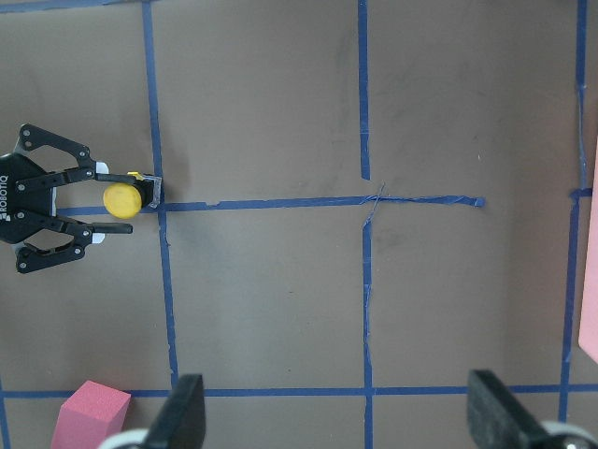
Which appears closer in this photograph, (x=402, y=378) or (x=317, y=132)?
(x=317, y=132)

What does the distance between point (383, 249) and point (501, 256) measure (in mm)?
137

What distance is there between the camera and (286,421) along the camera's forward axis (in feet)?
1.800

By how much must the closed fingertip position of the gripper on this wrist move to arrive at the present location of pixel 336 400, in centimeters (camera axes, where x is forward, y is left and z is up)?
(38.1, -3.4, -16.0)

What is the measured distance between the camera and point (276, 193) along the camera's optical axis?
1.668ft

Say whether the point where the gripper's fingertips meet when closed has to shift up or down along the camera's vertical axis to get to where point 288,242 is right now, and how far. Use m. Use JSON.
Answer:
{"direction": "up", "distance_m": 0.038}

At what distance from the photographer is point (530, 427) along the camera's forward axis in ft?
0.362

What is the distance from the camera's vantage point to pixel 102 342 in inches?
21.52

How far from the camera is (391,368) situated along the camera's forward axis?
531 millimetres

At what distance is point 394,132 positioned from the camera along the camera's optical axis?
49.2 centimetres

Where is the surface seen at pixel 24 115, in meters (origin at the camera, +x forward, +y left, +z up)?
(0.511, 0.326, 0.131)

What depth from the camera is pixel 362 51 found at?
18.94 inches

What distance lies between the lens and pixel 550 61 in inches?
18.59

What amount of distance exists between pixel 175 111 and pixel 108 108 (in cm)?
7.9

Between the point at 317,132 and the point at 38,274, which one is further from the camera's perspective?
the point at 38,274

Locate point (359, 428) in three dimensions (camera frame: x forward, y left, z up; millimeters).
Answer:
(545, -74, -255)

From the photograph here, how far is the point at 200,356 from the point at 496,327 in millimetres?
363

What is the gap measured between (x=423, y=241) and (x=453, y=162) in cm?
9.7

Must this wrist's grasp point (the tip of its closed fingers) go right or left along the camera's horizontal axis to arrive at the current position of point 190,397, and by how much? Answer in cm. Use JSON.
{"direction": "left", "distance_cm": 4.5}

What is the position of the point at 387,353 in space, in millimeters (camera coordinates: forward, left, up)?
(529, -106, -155)

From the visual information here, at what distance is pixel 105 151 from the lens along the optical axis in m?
0.512

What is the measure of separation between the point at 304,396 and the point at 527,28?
49.6cm

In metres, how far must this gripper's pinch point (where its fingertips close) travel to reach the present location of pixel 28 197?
0.355

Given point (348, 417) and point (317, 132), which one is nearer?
point (317, 132)

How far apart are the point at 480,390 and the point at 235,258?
411mm
